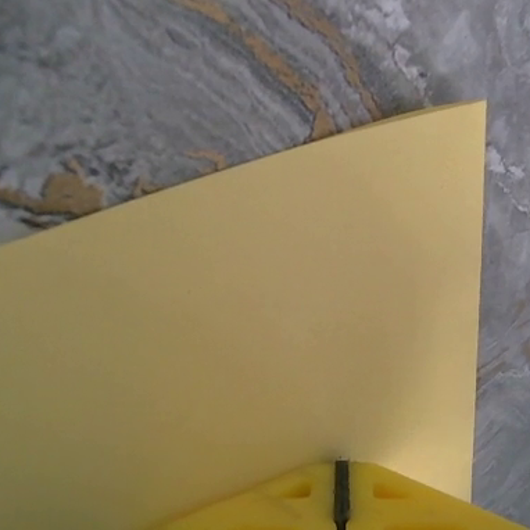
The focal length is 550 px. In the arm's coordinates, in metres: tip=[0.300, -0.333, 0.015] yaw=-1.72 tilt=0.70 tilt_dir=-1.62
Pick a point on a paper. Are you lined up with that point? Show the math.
Paper: at (229, 317)
Going straight down, the gripper lands at: (331, 486)
Gap right in the picture ≈ -0.018 m
Gap up in the picture ≈ 0.038 m
Picture right, in the arm's axes = (cos(yaw), sin(yaw)) = (cos(-1.72), sin(-1.72)) = (-0.149, -0.989)
Picture up, in the arm's axes = (-sin(yaw), cos(yaw)) = (0.989, -0.149)
Move = gap right × picture right + gap up × picture up = -0.018 × (-0.149, -0.989) + 0.038 × (0.989, -0.149) = (0.040, 0.012) m
Goal = tip + move = (0.300, -0.333) + (0.040, 0.012) = (0.340, -0.321) m
Distance to move = √(0.040² + 0.012²) = 0.042 m
Lined up (within 0.02 m)? 0.042 ≥ 0.02, so no
